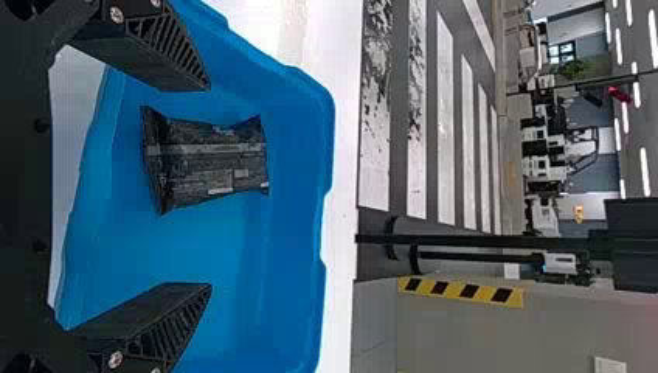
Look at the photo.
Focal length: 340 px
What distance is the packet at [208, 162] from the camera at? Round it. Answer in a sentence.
The distance between the lens and the packet at [208, 162] is 0.3 meters.

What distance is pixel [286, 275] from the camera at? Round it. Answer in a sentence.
The distance between the lens and pixel [286, 275] is 0.4 meters.

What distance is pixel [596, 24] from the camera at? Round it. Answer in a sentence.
The distance between the lens and pixel [596, 24] is 8.2 meters.

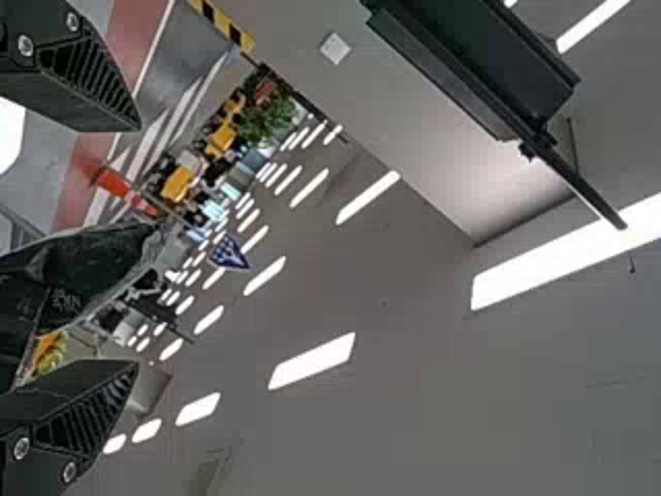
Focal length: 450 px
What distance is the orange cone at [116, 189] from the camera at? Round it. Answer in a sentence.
The distance between the lens and the orange cone at [116, 189] is 5.0 meters.

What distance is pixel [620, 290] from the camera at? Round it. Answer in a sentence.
The distance between the lens and pixel [620, 290] is 2.0 meters.

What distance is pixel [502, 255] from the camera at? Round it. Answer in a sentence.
The distance between the lens and pixel [502, 255] is 2.8 meters.

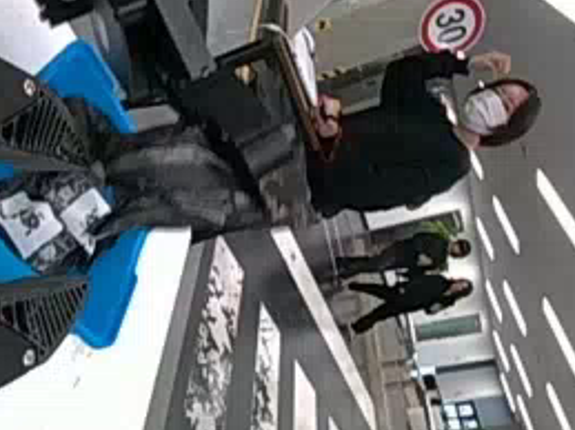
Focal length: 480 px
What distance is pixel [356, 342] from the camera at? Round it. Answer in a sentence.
The distance between the lens and pixel [356, 342] is 6.9 meters.

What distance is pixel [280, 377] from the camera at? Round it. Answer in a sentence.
The distance between the lens and pixel [280, 377] is 3.5 meters.

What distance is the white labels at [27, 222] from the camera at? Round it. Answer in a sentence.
The distance between the lens and the white labels at [27, 222] is 0.5 meters.

